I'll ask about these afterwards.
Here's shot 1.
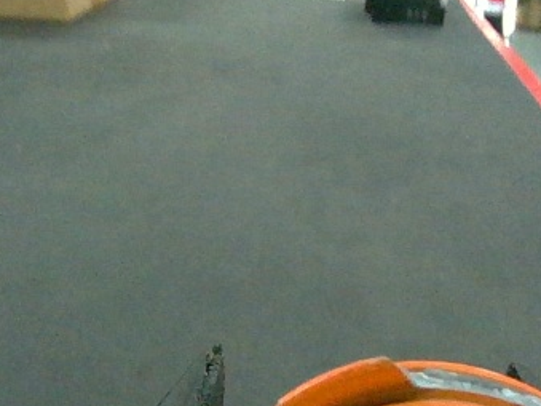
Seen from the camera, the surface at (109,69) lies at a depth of 95.5 cm.
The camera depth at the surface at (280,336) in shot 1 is 44.1 cm.
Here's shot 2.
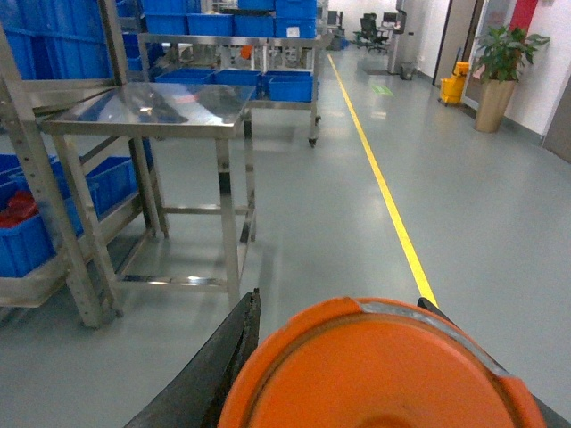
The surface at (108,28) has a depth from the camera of 137.1 cm.
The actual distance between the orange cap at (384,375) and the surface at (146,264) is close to 179.0 cm.
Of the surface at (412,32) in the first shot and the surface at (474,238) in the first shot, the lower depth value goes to the surface at (474,238) in the first shot.
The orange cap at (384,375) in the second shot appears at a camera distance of 6.7 cm.
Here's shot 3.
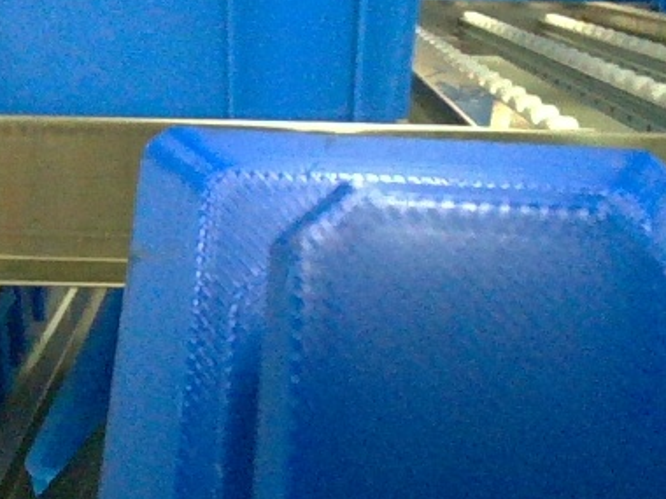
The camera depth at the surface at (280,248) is 6.2 cm.
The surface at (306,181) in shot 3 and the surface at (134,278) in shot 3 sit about 2.0 cm from each other.
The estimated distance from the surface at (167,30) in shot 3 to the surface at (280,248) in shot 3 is 31.3 cm.
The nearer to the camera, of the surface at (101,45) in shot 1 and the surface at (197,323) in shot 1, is the surface at (197,323) in shot 1.
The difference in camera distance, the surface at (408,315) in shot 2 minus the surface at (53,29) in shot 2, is -109.4 cm.
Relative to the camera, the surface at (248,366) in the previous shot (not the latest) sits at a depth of 7.2 cm.
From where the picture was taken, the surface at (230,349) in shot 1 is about 43.0 cm away.
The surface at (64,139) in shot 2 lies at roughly 102.8 cm from the camera.
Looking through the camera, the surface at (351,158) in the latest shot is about 7.0 cm away.
